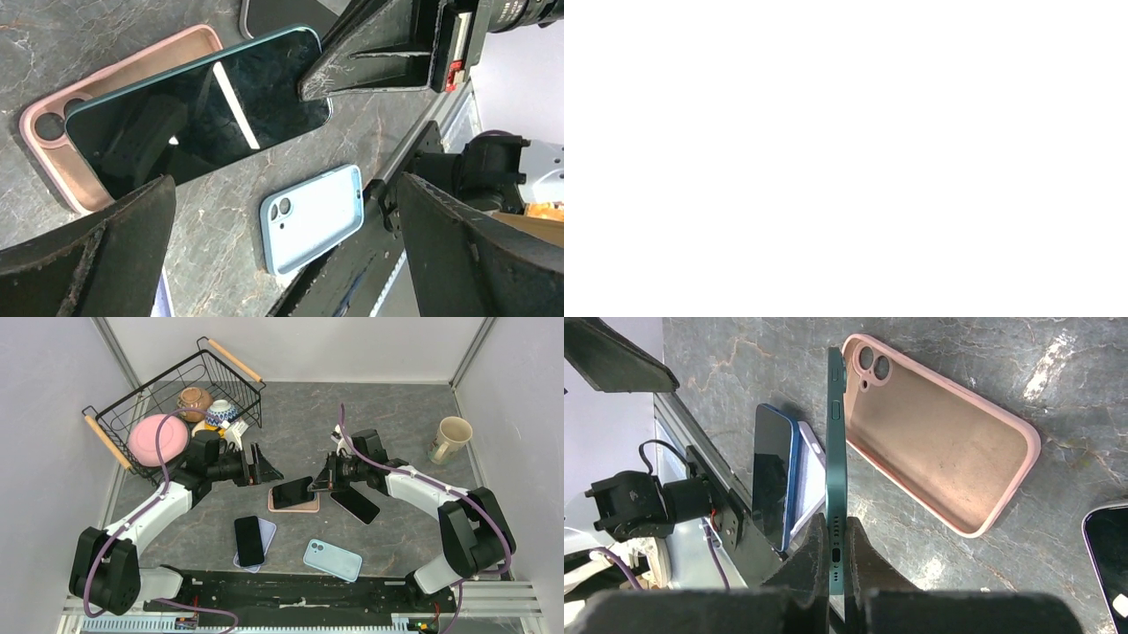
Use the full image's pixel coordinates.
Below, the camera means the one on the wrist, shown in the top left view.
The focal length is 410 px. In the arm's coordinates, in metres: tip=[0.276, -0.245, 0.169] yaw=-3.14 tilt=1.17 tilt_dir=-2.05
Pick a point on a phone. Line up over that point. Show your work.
Phone: at (195, 115)
Where the gripper would land: (131, 177)
Offset right in the picture ≈ 0.022 m
Offset up in the picture ≈ 0.034 m
Picture right, in the arm's axes = (cos(yaw), sin(yaw)) = (cos(-3.14), sin(-3.14)) = (-1.000, -0.002)
Picture up, in the arm's axes = (-sin(yaw), cos(yaw)) = (0.002, -1.000)
Move = offset right × picture right + offset up × picture up = 0.022 × (-1.000, -0.002) + 0.034 × (0.002, -1.000) = (-0.022, -0.034) m
Goal = tip + move = (0.276, -0.245) + (-0.022, -0.034) = (0.254, -0.279) m
Length of the move = √((-0.022)² + (-0.034)²) = 0.040 m
Lined up already (within 0.02 m)? 0.040 ≥ 0.02, so no
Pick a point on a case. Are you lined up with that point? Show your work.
Case: at (48, 144)
Where the gripper would land: (131, 177)
Offset right in the picture ≈ -0.032 m
Offset up in the picture ≈ 0.019 m
Picture right, in the arm's axes = (cos(yaw), sin(yaw)) = (cos(-3.14), sin(-3.14)) = (-1.000, -0.002)
Picture up, in the arm's axes = (-sin(yaw), cos(yaw)) = (0.002, -1.000)
Move = offset right × picture right + offset up × picture up = -0.032 × (-1.000, -0.002) + 0.019 × (0.002, -1.000) = (0.032, -0.019) m
Goal = tip + move = (0.276, -0.245) + (0.032, -0.019) = (0.308, -0.264) m
Length of the move = √(0.032² + (-0.019)²) = 0.037 m
Lined up (within 0.02 m)? 0.037 ≥ 0.02, so no
